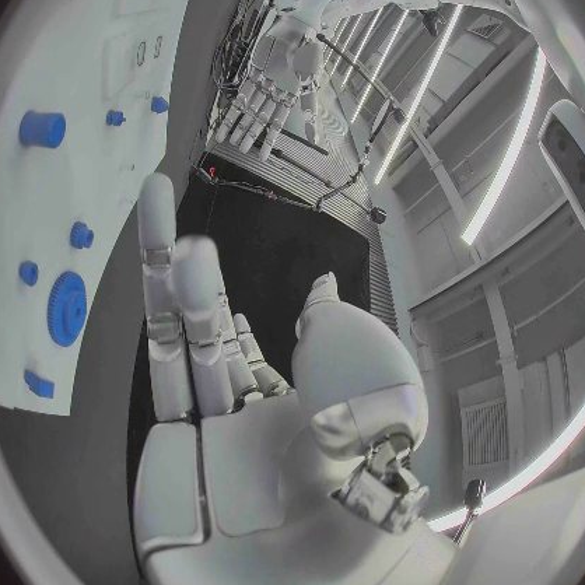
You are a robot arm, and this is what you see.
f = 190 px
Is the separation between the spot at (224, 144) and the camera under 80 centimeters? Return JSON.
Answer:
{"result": false}
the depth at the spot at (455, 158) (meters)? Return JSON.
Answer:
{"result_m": 1.968}
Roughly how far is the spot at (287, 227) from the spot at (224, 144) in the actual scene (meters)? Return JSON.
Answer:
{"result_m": 0.660}
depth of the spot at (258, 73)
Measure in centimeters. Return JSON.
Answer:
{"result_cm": 22.5}
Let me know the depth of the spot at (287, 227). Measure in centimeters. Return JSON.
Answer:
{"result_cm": 111.0}
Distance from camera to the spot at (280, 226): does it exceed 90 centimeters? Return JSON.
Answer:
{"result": true}
